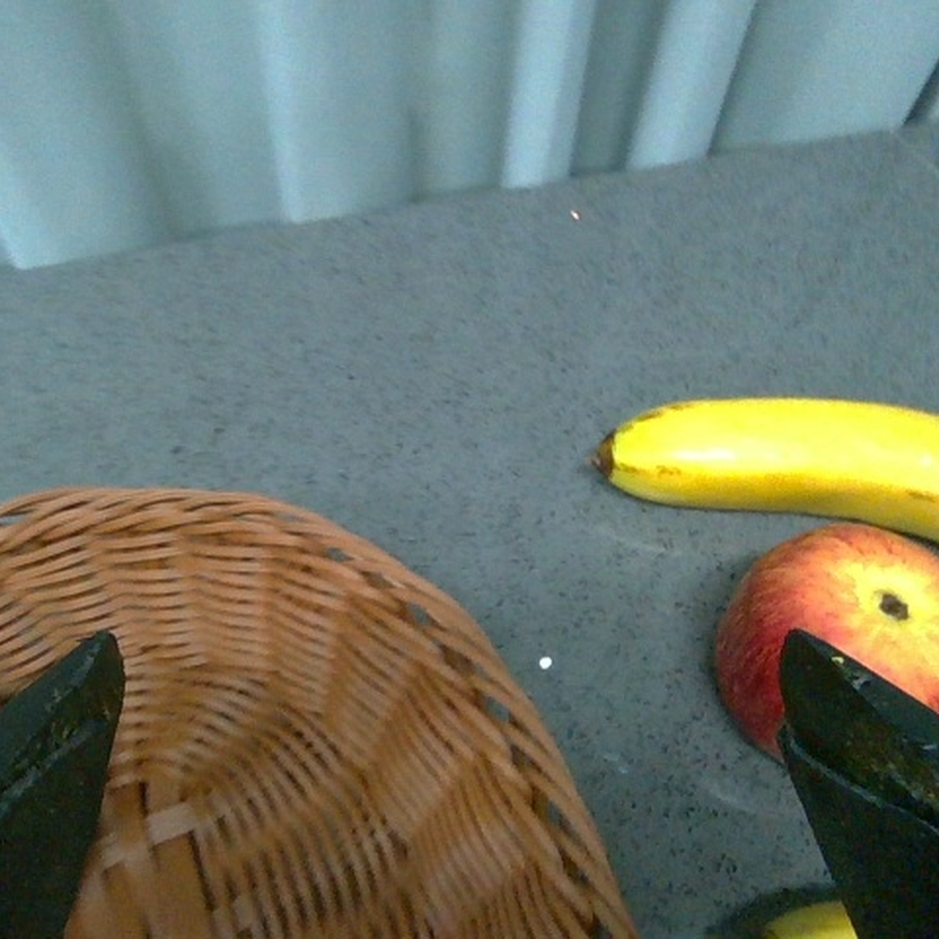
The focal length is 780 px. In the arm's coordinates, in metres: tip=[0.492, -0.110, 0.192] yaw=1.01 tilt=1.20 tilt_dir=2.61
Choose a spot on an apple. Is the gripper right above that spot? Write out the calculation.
Apple: at (865, 587)
Where the gripper would land: (419, 877)
Gap right in the image ~ 0.122 m
Gap up in the image ~ 0.064 m
Image right, in the arm's axes = (cos(yaw), sin(yaw)) = (cos(1.01), sin(1.01)) = (0.532, 0.847)
Image up, in the arm's axes = (-sin(yaw), cos(yaw)) = (-0.847, 0.532)
Move = gap right * image right + gap up * image up = 0.122 * (0.532, 0.847) + 0.064 * (-0.847, 0.532) = (0.011, 0.137) m
New position = tip + move = (0.492, -0.110) + (0.011, 0.137) = (0.503, 0.027) m
Distance to move = sqrt(0.011**2 + 0.137**2) = 0.137 m
Lined up (within 0.02 m)? 0.137 >= 0.02, so no
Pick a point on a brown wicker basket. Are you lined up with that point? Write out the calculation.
Brown wicker basket: at (335, 763)
Where the gripper would land: (419, 877)
Gap right in the image ~ -0.023 m
Gap up in the image ~ 0.034 m
Image right, in the arm's axes = (cos(yaw), sin(yaw)) = (cos(1.01), sin(1.01)) = (0.532, 0.847)
Image up, in the arm's axes = (-sin(yaw), cos(yaw)) = (-0.847, 0.532)
Move = gap right * image right + gap up * image up = -0.023 * (0.532, 0.847) + 0.034 * (-0.847, 0.532) = (-0.041, -0.001) m
New position = tip + move = (0.492, -0.110) + (-0.041, -0.001) = (0.451, -0.111) m
Distance to move = sqrt((-0.041)**2 + (-0.001)**2) = 0.041 m
Lined up (within 0.02 m)? 0.041 >= 0.02, so no
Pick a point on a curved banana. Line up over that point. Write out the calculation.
Curved banana: at (908, 470)
Where the gripper would land: (419, 877)
Gap right in the image ~ 0.172 m
Gap up in the image ~ 0.125 m
Image right, in the arm's axes = (cos(yaw), sin(yaw)) = (cos(1.01), sin(1.01)) = (0.532, 0.847)
Image up, in the arm's axes = (-sin(yaw), cos(yaw)) = (-0.847, 0.532)
Move = gap right * image right + gap up * image up = 0.172 * (0.532, 0.847) + 0.125 * (-0.847, 0.532) = (-0.014, 0.212) m
New position = tip + move = (0.492, -0.110) + (-0.014, 0.212) = (0.478, 0.102) m
Distance to move = sqrt((-0.014)**2 + 0.212**2) = 0.212 m
Already lined up (within 0.02 m)? 0.212 >= 0.02, so no
